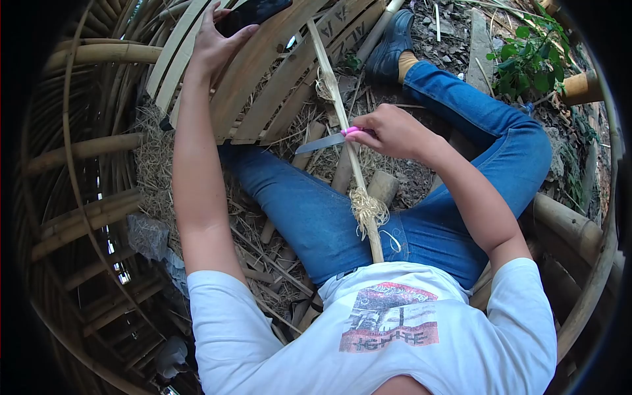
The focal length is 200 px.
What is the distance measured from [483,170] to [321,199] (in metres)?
0.357

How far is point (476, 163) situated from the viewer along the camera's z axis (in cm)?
31.9

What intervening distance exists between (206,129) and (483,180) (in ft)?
1.389

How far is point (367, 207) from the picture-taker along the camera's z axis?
0.322 m

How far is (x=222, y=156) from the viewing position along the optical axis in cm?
69.3

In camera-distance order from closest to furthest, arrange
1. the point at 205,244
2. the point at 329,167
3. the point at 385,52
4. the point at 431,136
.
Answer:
the point at 205,244, the point at 431,136, the point at 385,52, the point at 329,167

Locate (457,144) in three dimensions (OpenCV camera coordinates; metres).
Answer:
(0.363, -0.160, 0.436)

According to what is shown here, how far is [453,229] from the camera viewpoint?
12.84 inches

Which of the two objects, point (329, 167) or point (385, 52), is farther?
point (329, 167)

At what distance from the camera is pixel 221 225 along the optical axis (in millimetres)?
254

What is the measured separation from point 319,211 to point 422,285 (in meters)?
0.259

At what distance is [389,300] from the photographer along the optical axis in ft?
0.923

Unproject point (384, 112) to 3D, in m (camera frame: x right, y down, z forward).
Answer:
(0.094, -0.137, 0.269)

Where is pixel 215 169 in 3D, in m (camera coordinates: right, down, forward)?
(-0.152, -0.049, 0.259)

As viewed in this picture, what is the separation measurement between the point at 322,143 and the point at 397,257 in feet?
0.812

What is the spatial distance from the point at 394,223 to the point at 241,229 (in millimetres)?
617

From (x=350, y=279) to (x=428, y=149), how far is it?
25.5 cm

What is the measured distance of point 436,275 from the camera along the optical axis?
278 mm

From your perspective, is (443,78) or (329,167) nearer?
(443,78)

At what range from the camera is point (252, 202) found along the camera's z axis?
2.358ft

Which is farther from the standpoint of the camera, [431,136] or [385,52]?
[385,52]

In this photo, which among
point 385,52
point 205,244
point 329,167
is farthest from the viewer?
point 329,167

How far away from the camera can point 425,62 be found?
1.231 feet
